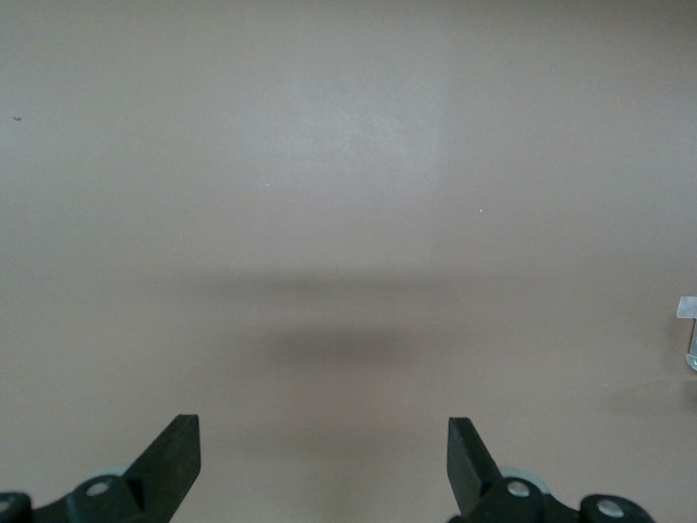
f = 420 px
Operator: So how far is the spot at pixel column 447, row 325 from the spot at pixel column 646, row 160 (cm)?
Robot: 33.5 centimeters
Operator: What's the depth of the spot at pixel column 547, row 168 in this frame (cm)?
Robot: 54.2 centimeters
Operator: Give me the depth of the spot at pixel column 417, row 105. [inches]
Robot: 20.7 inches
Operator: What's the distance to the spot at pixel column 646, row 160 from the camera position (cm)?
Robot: 54.3 centimeters
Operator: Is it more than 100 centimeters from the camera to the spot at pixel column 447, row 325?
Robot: no
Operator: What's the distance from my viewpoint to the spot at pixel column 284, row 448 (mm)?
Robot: 596 millimeters
